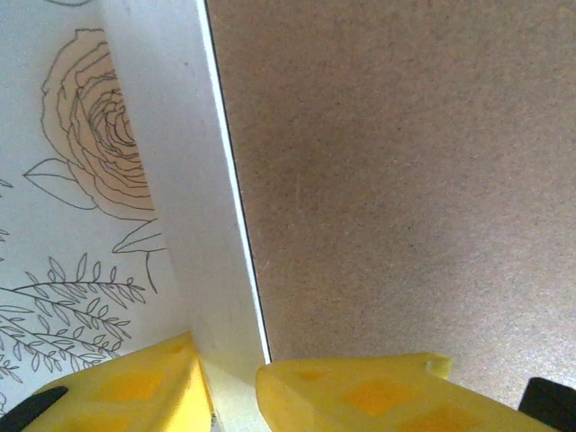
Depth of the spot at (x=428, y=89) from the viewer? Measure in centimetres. 7.1 centimetres.
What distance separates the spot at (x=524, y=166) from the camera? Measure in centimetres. 7.8 centimetres.
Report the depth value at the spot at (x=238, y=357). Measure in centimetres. 9.1 centimetres.
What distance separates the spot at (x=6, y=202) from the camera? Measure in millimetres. 80 millimetres.
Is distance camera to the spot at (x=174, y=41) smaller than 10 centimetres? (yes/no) Yes.
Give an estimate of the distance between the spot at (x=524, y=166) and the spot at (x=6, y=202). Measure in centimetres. 11.8 centimetres.
